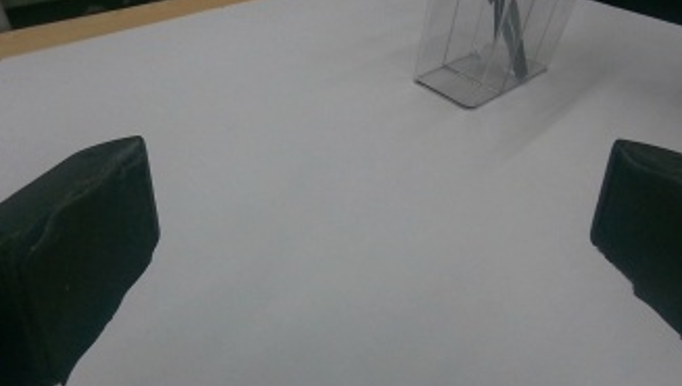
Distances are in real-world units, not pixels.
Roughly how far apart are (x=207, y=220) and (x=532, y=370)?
0.543 ft

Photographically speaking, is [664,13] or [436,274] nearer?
[436,274]

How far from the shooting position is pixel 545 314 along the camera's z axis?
0.208 m

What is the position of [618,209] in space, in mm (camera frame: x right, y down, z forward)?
(50, 3, 82)

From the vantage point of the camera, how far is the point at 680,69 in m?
0.433

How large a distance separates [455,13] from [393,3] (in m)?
0.215

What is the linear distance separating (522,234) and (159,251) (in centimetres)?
18.7

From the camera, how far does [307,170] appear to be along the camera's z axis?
0.891ft

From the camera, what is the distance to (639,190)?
7.7cm

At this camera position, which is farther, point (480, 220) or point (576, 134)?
point (576, 134)

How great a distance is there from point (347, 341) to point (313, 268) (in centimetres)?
4.0

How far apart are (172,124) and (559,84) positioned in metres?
0.318

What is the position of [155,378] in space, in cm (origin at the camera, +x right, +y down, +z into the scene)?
(-7.0, 7.0, 17.3)

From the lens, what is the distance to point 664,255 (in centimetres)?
7.4

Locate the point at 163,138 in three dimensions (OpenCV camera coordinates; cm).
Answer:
(-11.1, -3.4, 28.2)

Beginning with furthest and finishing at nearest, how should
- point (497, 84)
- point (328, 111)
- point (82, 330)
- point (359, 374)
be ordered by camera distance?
1. point (497, 84)
2. point (328, 111)
3. point (359, 374)
4. point (82, 330)

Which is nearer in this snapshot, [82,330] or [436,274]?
[82,330]

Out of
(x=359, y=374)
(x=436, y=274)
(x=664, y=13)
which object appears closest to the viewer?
(x=359, y=374)

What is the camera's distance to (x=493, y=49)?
316 mm

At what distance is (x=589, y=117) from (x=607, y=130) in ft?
0.060

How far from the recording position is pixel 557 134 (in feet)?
1.061

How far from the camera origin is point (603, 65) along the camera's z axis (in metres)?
0.425

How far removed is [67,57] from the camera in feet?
1.150
